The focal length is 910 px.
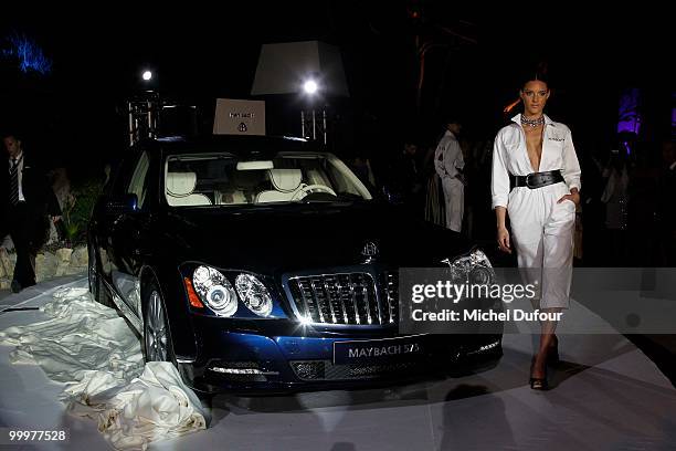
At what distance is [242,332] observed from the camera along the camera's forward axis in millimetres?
4570

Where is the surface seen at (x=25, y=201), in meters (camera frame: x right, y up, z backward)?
(-3.36, 0.26, -9.85)

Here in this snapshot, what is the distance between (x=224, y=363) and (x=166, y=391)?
362 mm

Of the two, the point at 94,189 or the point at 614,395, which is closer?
the point at 614,395

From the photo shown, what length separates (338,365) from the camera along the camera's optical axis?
4621 millimetres

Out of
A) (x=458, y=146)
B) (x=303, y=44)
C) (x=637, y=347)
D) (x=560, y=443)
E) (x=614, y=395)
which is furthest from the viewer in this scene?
(x=303, y=44)

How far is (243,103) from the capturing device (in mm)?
13828

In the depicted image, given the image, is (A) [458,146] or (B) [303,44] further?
(B) [303,44]

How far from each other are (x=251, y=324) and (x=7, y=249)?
7225mm

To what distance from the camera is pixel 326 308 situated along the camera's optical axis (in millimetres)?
4672

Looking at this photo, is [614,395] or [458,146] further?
[458,146]

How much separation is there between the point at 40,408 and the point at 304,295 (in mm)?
1733

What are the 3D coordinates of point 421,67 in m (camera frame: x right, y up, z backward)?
(2.10, 3.97, -23.06)

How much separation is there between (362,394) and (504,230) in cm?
131

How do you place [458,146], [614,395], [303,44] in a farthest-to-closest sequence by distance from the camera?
[303,44], [458,146], [614,395]

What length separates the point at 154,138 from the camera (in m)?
6.85

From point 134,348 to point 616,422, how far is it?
350 centimetres

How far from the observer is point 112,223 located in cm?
691

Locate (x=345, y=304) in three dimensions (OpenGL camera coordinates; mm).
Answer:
(37, -406, -4703)

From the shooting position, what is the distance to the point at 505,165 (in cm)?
564

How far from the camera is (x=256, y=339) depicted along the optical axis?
4.56 meters

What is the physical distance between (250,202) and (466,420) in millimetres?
2283

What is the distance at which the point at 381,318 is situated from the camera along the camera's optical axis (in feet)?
15.5
